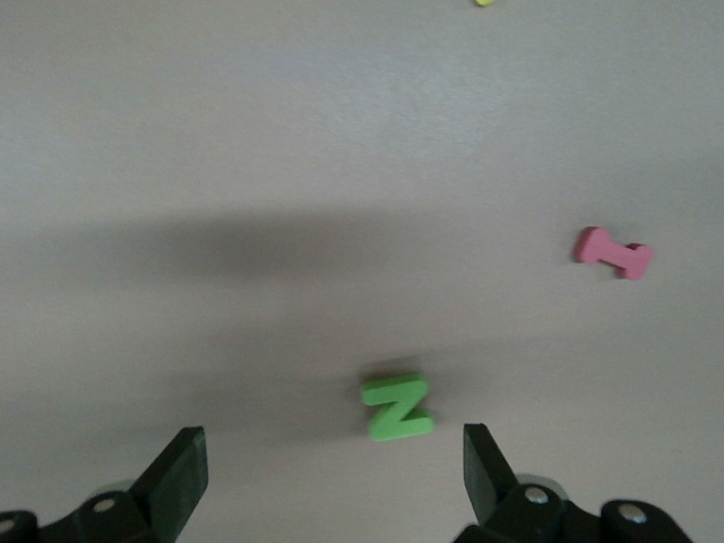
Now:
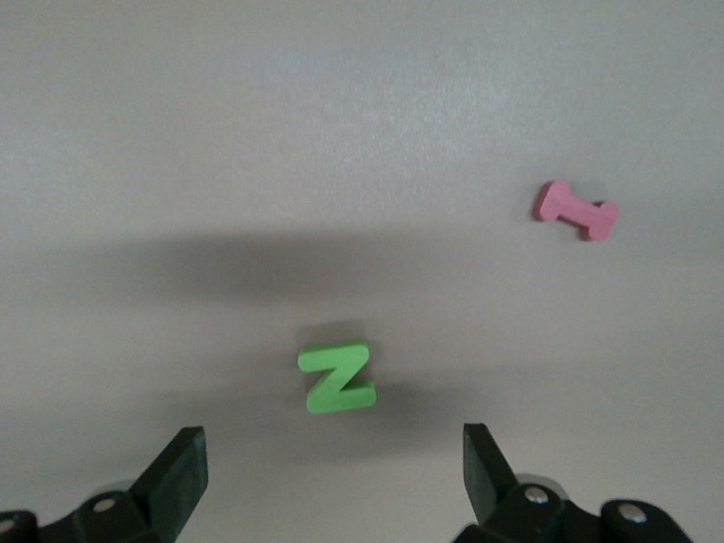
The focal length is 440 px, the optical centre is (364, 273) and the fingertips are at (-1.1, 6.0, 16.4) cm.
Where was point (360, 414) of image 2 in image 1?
[417, 440]
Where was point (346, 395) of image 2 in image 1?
[406, 424]
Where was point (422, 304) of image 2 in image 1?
[474, 341]
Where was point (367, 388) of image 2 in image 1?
[424, 418]
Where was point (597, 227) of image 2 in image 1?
[634, 268]
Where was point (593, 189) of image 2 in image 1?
[629, 232]
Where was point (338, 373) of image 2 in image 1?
[399, 405]
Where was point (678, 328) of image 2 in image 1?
[705, 352]
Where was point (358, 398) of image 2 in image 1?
[416, 427]
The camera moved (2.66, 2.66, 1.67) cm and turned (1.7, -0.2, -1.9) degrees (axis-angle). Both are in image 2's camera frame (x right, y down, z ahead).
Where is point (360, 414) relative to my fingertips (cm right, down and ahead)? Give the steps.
Same point in image 1: (417, 440)
Lens distortion: small
Without the rotation = (417, 440) rotated by (-1.7, 0.2, 1.9) degrees = (413, 457)
Shift in x = 413 − 360 = 53 px
Pixels from centre = 413 − 364 = 49 px
Depth = (focal length × move right − pixels from centre × move ahead) / shift = (440 × 2.66 − 49 × 1.67) / 53 = (1170.4 − 81.83) / 53 = 1088.57 / 53 = 20.5 cm
Right of the camera = (x − centre x) × depth / focal length = (360 − 364) × 20.5 / 440 = -0.2 cm
Down from the camera = (y − centre y) × depth / focal length = (414 − 273) × 20.5 / 440 = 6.6 cm
Offset = (right, down, depth) − fingertips = (-0.2, 6.6, 20.5) − (-1.1, 6.0, 16.4) = (0.9, 0.6, 4.1) cm
Would the fingertips close on that exact spot? no
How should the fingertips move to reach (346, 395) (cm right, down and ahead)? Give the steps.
Same point in image 1: (406, 424)
Lens distortion: small
Without the rotation = (406, 424) rotated by (-1.7, 0.2, 1.9) degrees = (403, 440)
Shift in x = 403 − 346 = 57 px
Pixels from centre = 403 − 364 = 39 px
Depth = (focal length × move right − pixels from centre × move ahead) / shift = (440 × 2.66 − 39 × 1.67) / 57 = (1170.4 − 65.13) / 57 = 1105.27 / 57 = 19.4 cm
Right of the camera = (x − centre x) × depth / focal length = (346 − 364) × 19.4 / 440 = -0.8 cm
Down from the camera = (y − centre y) × depth / focal length = (395 − 273) × 19.4 / 440 = 5.4 cm
Offset = (right, down, depth) − fingertips = (-0.8, 5.4, 19.4) − (-1.1, 6.0, 16.4) = (0.3, -0.6, 3.0) cm
Would the fingertips close on that exact spot? no
